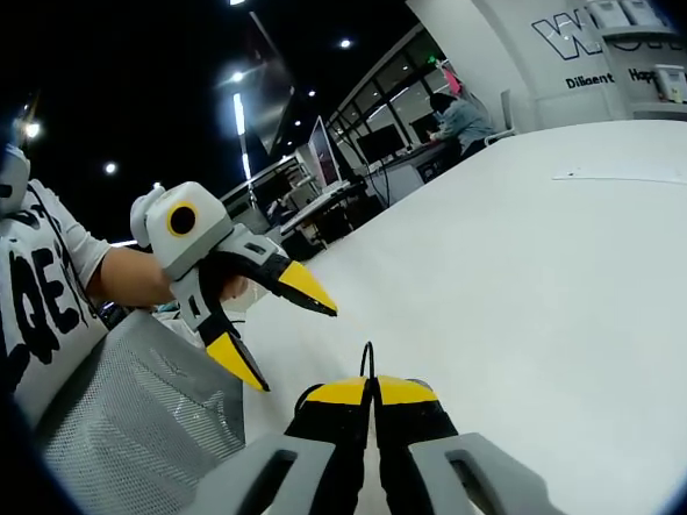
Find the distance between the spot at (386, 170) and the camera. (in metres) Just the number.
Answer: 2.16
Need the closer of the spot at (549, 244) and the spot at (338, 210) to the camera.
Answer: spot at (549, 244)
How much farther away does the spot at (276, 191) sit than the spot at (349, 376), in metres? Just the number.
Answer: 3.17
Please tell me the depth of the spot at (489, 111) as seen from the camera. (in metres) Just the number.
Answer: 1.65
